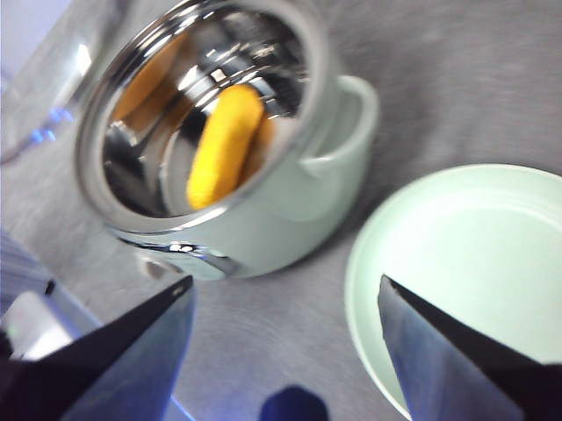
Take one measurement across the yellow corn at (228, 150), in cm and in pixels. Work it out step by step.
True span: about 4.5 cm
Opposite edges: (201, 138), (246, 158)
Span in pixels = sqrt((246 - 201)^2 + (158 - 138)^2) = 49 px
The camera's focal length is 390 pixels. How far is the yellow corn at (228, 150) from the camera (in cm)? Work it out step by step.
Distance from the camera = focal length * true span / span in pixels = 390 * 4.5 / 49 = 35.8 cm
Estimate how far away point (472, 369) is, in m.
0.08
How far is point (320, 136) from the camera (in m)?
0.26
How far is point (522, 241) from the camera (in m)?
0.29
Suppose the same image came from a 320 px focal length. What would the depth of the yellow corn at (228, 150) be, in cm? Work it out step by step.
Distance from the camera = focal length * true span / span in pixels = 320 * 4.5 / 49 = 29.4 cm
